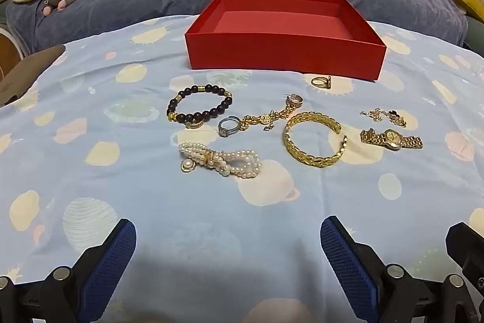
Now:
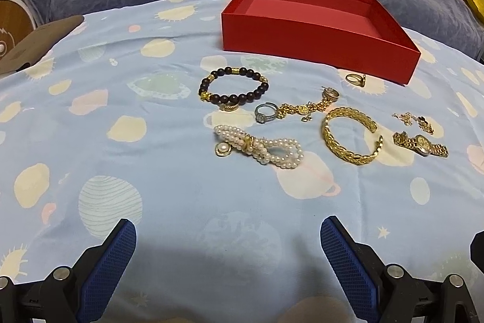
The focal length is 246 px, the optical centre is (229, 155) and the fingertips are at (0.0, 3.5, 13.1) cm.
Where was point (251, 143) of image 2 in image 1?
[211, 158]
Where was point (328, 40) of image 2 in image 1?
[292, 47]
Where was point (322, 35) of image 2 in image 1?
[286, 43]
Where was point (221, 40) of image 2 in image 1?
[188, 60]
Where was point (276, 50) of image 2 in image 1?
[241, 63]
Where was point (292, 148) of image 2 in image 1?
[250, 158]
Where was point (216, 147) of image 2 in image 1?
[181, 164]
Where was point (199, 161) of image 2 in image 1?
[166, 178]
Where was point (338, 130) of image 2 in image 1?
[301, 135]
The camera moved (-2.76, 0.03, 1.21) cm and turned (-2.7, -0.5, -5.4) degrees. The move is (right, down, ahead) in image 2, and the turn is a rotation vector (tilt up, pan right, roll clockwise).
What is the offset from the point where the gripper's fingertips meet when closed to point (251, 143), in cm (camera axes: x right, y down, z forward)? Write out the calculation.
Same point in image 1: (211, 158)
Lens distortion: small
Corrected for the turn = (211, 158) rotated by (2.7, 0.5, 5.4) degrees = (213, 145)
Parallax in x = 213 - 251 = -38 px
Pixels from centre = 213 - 229 = -16 px
Depth = (focal length * move right - pixels from centre * move ahead) / parallax = (246 * (-2.76) - (-16) * 1.21) / (-38) = (-678.96 - (-19.36)) / (-38) = -659.6 / (-38) = 17.4 cm
Right of the camera = (x - centre x) * depth / focal length = (251 - 229) * 17.4 / 246 = 1.6 cm
Down from the camera = (y - centre y) * depth / focal length = (143 - 155) * 17.4 / 246 = -0.8 cm
From the fingertips = (right, down, depth) - fingertips = (1.6, -0.8, 17.4) - (0.0, 3.5, 13.1) = (1.6, -4.3, 4.3) cm
Between the fingers? no
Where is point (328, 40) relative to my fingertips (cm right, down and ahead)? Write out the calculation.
Same point in image 1: (292, 47)
Lens distortion: too large to triangulate
Depth ≈ 23.4 cm
Right of the camera ≈ 10.9 cm
Down from the camera ≈ -12.6 cm
From the fingertips = (right, down, depth) - fingertips = (10.9, -12.6, 23.4) - (0.0, 3.5, 13.1) = (10.9, -16.1, 10.3) cm
Between the fingers? no
